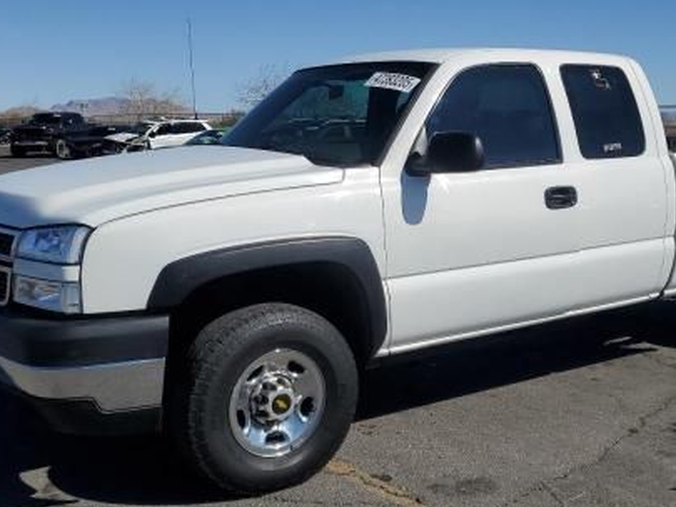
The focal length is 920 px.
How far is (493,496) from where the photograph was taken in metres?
3.92

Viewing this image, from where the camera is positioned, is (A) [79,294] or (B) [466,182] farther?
(B) [466,182]

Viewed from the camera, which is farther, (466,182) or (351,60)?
(351,60)

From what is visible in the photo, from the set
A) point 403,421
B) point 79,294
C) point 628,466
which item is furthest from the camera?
point 403,421

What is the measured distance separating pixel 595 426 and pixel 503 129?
1635mm

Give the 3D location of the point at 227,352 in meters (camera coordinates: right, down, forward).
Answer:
(-0.44, 0.40, 3.74)

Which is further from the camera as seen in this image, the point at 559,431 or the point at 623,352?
the point at 623,352

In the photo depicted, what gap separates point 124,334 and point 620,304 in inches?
115

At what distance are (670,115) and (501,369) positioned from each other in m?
19.5

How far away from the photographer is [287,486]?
4.05 metres

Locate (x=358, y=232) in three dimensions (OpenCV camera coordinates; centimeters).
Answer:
(9, -9, 406)

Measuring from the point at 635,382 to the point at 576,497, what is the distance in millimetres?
1887

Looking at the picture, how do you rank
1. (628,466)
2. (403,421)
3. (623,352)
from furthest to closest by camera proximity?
(623,352) > (403,421) > (628,466)

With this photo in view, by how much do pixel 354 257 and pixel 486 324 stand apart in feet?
3.03

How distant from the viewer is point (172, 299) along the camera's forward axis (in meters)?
3.64

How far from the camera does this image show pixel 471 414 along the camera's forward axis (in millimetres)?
5004

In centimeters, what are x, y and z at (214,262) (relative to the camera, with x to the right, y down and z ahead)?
(-48, 4, 369)

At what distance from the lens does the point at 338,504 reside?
12.8ft

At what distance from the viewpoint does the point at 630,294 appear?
5.18 metres

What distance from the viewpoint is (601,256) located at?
4938 millimetres

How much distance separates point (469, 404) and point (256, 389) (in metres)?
1.70

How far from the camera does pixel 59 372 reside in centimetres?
349

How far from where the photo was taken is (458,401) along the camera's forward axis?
207 inches
